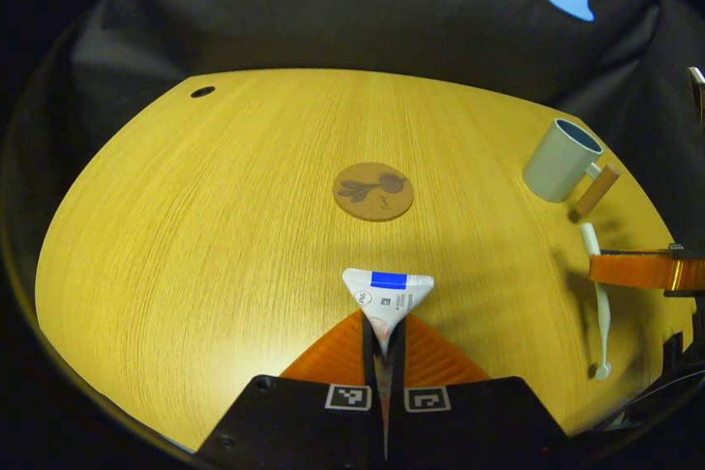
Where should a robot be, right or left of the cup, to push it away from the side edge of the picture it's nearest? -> Right
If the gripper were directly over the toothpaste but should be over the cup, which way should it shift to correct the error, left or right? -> Right
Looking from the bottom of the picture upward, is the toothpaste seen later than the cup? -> No
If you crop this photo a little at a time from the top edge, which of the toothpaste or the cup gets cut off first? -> The cup
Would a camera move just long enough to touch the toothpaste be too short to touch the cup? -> Yes
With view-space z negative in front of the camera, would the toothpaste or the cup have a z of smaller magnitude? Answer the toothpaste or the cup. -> The toothpaste
